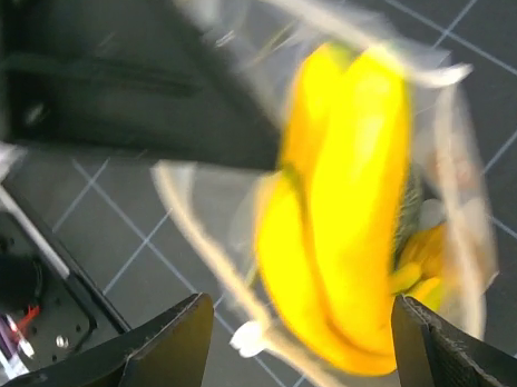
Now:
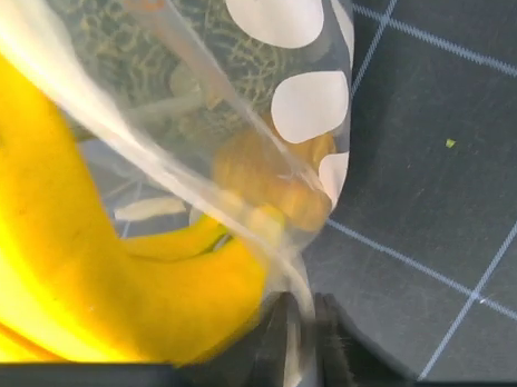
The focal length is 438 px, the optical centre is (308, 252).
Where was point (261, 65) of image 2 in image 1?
hidden
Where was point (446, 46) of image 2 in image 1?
[496, 222]
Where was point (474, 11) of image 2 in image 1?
out of view
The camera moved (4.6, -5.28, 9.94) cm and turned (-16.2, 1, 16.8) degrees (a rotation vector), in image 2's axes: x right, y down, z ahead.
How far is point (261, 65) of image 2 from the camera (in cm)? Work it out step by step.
Same point in image 1: hidden, so can't triangulate
Depth ≈ 22.1 cm
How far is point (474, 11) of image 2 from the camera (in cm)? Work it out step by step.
Same point in image 1: out of view, so can't triangulate
Depth ≈ 21.0 cm
